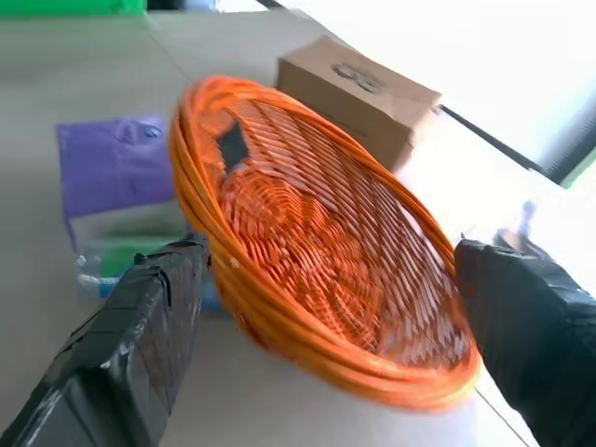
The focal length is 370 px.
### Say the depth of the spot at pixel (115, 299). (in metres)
0.066 metres

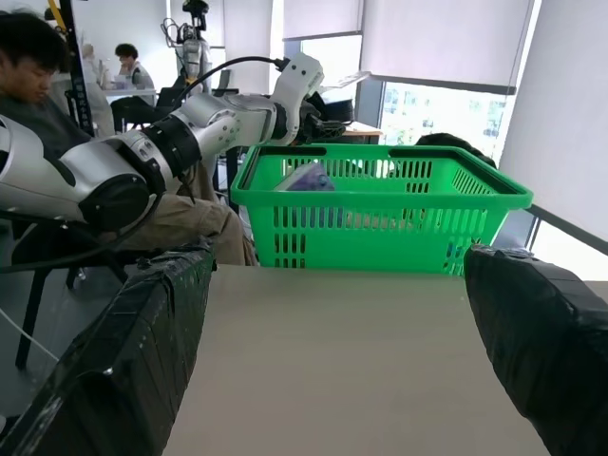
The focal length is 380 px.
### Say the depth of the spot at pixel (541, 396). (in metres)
0.070 metres

